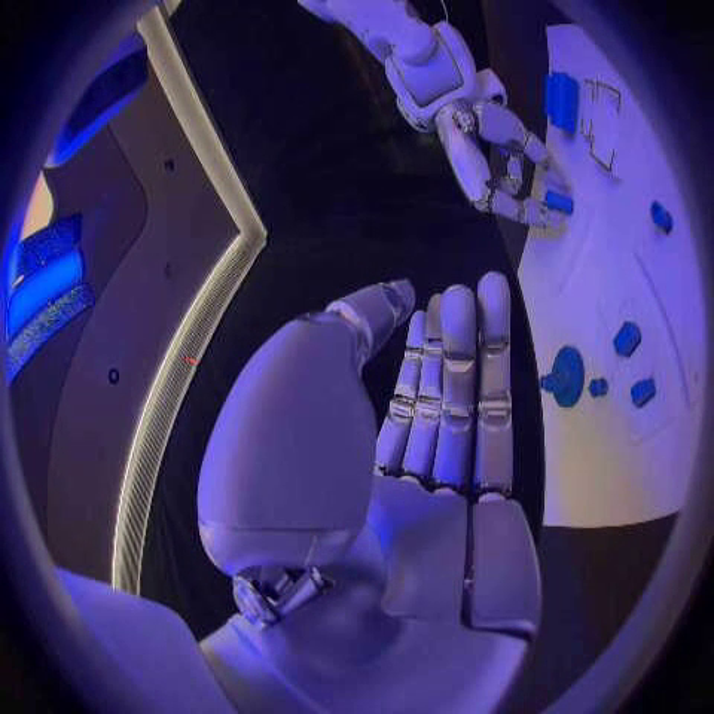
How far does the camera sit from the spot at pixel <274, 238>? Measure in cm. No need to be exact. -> 147
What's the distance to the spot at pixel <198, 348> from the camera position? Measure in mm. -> 1179
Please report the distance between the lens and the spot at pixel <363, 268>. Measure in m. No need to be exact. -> 0.94
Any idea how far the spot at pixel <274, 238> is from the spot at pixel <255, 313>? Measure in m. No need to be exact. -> 0.65
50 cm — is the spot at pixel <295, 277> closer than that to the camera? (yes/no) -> No
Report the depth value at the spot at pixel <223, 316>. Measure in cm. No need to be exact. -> 129
